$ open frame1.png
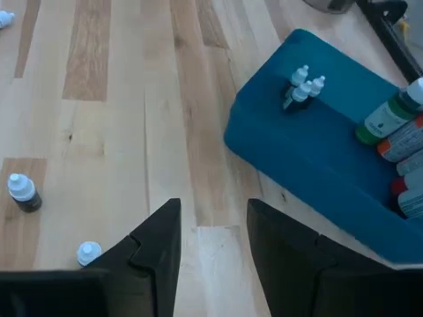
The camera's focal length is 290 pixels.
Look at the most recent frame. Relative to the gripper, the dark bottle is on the left.
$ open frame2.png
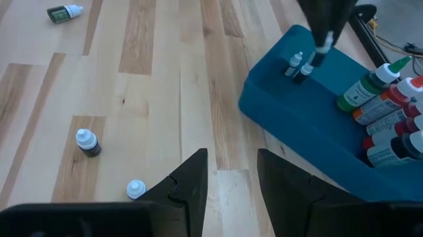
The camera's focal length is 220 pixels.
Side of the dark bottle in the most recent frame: right.
